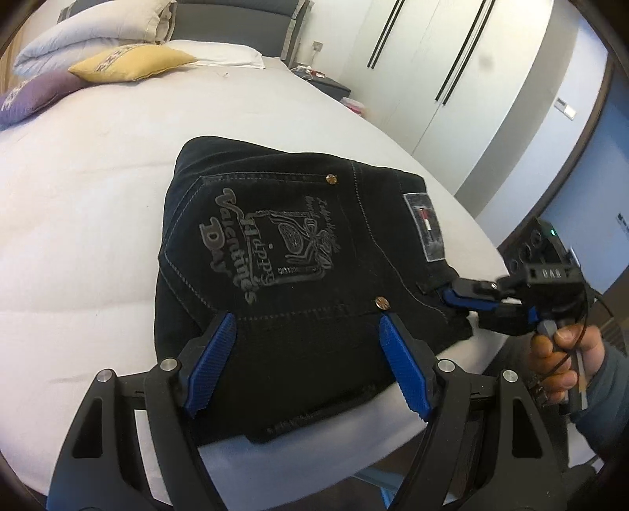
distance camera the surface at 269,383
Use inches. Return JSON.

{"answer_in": 4.7}

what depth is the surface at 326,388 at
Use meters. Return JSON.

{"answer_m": 0.128}

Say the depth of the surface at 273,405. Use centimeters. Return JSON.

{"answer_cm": 11.2}

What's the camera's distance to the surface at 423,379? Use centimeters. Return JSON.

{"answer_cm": 6.7}

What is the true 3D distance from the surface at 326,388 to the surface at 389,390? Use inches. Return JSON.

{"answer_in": 2.0}

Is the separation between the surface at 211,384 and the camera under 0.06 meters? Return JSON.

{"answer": false}

